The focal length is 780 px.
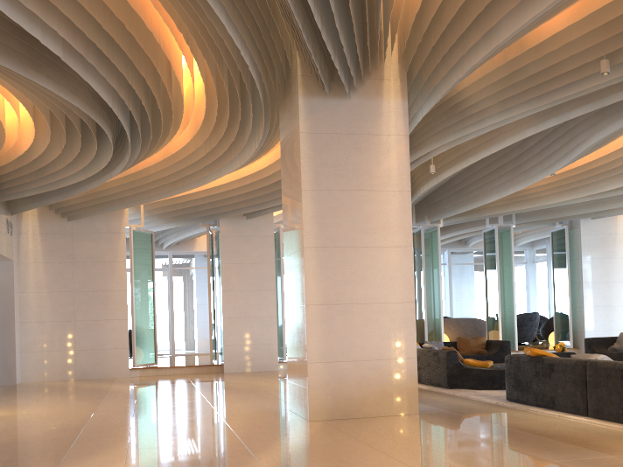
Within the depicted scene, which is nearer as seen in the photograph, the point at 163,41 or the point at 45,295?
the point at 163,41

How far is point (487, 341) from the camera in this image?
15.9m

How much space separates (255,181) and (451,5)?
881 cm

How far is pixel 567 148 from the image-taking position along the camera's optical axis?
1207 cm

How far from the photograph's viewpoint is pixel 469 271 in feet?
89.4

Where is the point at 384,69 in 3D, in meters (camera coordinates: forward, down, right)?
(8.86, -1.82, 0.82)

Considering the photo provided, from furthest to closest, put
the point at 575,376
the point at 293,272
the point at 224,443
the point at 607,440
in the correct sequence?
1. the point at 293,272
2. the point at 575,376
3. the point at 224,443
4. the point at 607,440

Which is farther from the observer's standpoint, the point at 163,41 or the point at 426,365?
the point at 426,365

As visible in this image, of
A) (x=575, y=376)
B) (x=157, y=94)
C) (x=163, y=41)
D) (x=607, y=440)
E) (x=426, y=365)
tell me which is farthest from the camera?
(x=426, y=365)

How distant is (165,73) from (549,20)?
428cm

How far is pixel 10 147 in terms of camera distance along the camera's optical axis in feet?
41.7

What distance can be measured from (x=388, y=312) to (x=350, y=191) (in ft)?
4.60

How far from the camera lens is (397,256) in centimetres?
862

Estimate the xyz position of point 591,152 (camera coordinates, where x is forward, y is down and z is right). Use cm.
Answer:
(1338, -139, 483)

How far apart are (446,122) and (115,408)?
19.4 feet

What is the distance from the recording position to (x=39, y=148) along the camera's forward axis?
12454 mm

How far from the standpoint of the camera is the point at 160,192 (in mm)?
14670

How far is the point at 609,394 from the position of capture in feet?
23.5

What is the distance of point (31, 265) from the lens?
1725cm

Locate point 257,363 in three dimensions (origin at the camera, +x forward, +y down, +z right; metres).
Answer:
(17.69, 2.98, -1.24)

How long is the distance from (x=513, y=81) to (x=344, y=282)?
3089 mm

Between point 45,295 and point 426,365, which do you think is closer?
point 426,365

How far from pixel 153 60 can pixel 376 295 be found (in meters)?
3.43
